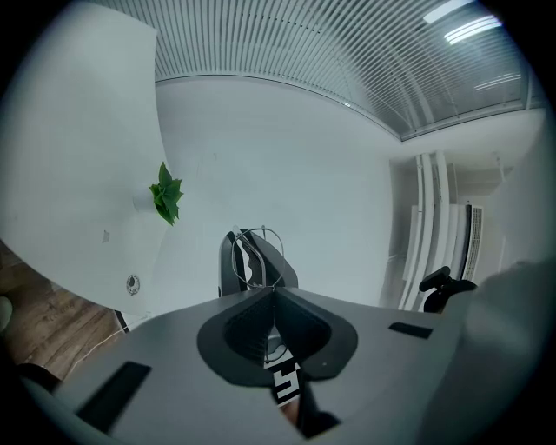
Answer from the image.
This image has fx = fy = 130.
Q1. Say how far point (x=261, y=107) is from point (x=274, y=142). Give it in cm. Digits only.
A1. 20.2

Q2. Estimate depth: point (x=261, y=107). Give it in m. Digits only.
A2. 0.535

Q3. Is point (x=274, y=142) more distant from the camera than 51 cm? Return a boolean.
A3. True

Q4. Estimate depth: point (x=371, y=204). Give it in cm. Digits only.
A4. 101.1

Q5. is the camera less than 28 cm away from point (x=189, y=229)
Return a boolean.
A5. False

